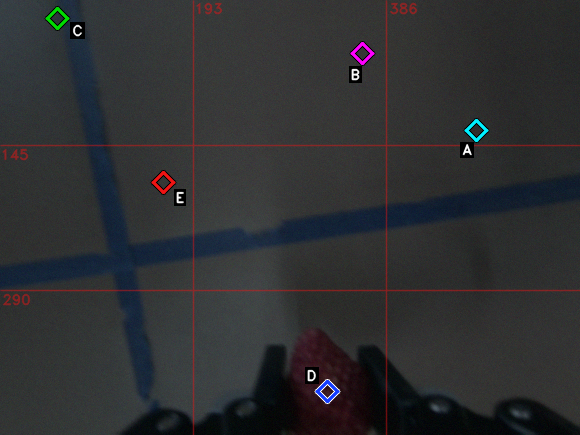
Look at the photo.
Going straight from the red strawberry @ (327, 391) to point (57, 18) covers 7.0 in.
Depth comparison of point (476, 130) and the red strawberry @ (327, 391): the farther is point (476, 130).
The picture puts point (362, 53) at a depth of 6.5 in.
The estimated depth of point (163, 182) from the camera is 6.9 in.
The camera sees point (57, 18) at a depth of 6.8 in.
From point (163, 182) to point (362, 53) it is 3.8 in.
